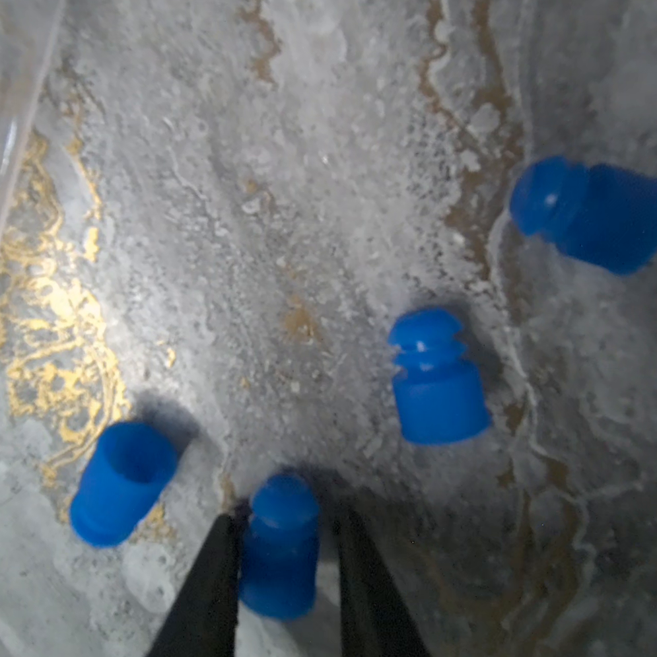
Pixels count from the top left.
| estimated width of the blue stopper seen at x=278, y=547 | 15 mm |
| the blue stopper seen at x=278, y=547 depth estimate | 84 mm |
